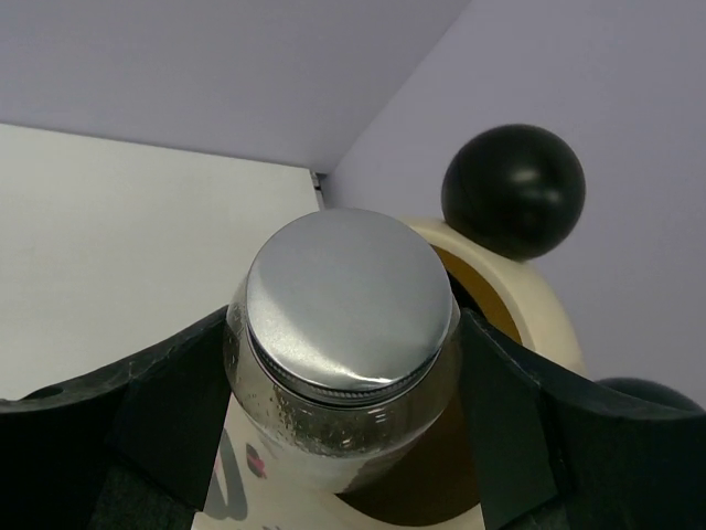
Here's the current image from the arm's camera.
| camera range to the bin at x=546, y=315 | 216 mm |
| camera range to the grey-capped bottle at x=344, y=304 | 105 mm |
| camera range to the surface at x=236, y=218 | 543 mm |
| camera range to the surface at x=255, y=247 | 541 mm |
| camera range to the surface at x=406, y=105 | 560 mm |
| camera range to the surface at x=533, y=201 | 210 mm |
